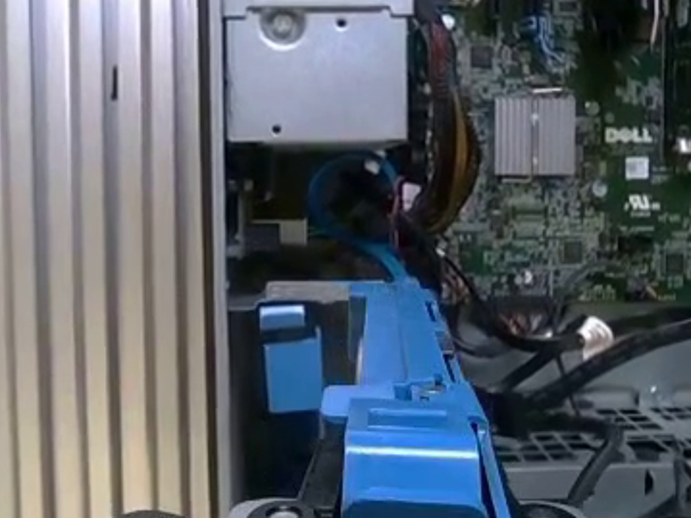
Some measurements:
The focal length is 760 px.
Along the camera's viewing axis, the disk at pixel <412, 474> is 0.108 m out.
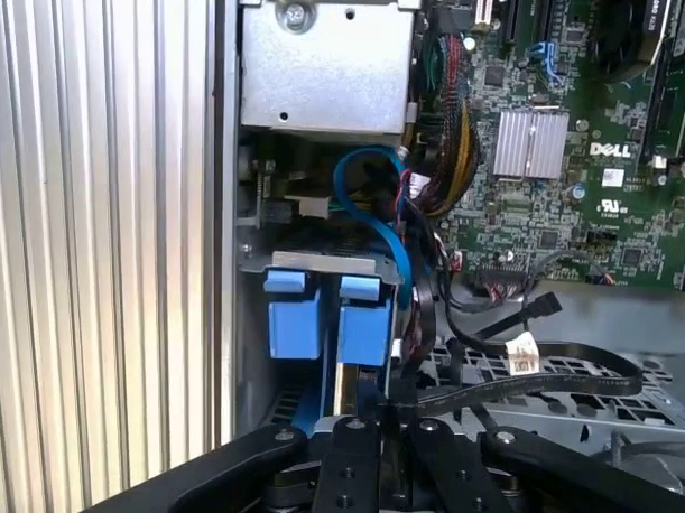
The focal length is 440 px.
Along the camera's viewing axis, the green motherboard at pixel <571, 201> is 0.299 m out.
